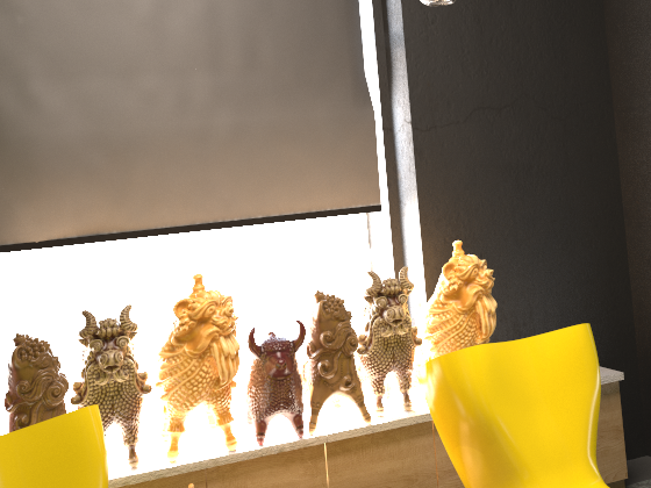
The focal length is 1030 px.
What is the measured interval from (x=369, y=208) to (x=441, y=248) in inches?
15.0

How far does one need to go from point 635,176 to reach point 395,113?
1.21 metres

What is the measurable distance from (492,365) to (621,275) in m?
1.74

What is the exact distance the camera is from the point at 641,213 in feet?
15.9

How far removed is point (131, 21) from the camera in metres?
4.33

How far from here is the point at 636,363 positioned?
5.02m

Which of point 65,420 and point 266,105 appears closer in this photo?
point 65,420

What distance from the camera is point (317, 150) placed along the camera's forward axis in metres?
4.63

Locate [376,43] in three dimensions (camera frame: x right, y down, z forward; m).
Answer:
(0.23, -0.93, 4.71)

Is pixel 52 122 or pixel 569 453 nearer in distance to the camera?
pixel 569 453

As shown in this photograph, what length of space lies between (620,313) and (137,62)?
255 centimetres

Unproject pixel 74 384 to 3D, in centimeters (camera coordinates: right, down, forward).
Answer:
(-86, 47, 378)

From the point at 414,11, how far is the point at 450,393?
1852mm

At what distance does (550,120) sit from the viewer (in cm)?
481

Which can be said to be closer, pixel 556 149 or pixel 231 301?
pixel 231 301

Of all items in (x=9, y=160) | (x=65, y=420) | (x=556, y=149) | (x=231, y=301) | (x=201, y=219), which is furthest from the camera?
(x=556, y=149)

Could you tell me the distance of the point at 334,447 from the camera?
160 inches

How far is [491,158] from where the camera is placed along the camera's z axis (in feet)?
15.4

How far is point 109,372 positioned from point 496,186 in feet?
6.40

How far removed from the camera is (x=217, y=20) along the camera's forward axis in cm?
446

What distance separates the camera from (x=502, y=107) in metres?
4.71

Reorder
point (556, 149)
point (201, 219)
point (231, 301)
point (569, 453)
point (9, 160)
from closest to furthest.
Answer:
point (569, 453)
point (231, 301)
point (9, 160)
point (201, 219)
point (556, 149)

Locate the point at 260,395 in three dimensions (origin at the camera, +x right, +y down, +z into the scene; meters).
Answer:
(-0.23, 0.55, 3.93)
